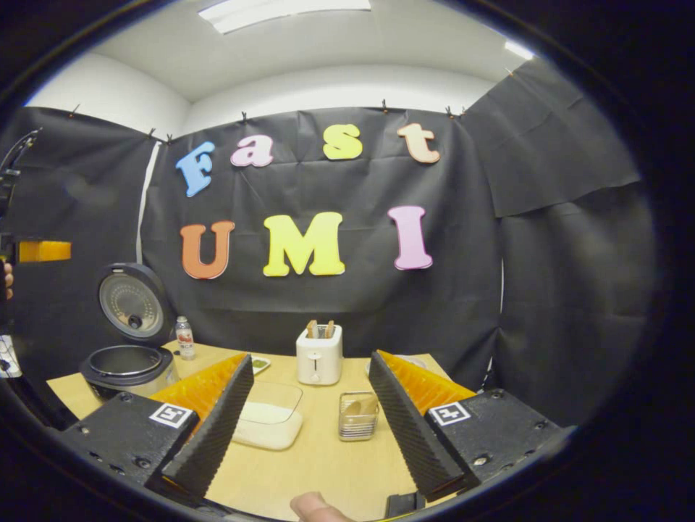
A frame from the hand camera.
- Range to the surface at (339, 161) (inches)? Tell me briefly.
- Estimated at 41.5 inches.
- Need the farther of the surface at (348, 98) and the surface at (409, 214) from the camera. Answer in a sentence.
- The farther one is the surface at (348, 98).
- Compare the surface at (340, 109) with the surface at (233, 391): which one is closer to the camera? Answer in a sentence.
- The closer one is the surface at (233, 391).
- depth of the surface at (182, 154)
Use inches. Answer in a sentence.
- The depth is 41.1 inches.
- How far does the camera sit from the surface at (257, 299) (inches)? Tell me briefly.
- Around 38.2 inches.
- Estimate how far the surface at (409, 214) lies from the surface at (182, 154) in the physical scene. Use inches. Tell me briefly.
- 54.9 inches
- Kindly provide the distance between the surface at (340, 109) and the surface at (233, 391). Use inches. Tell me briefly.
- 57.7 inches or so.
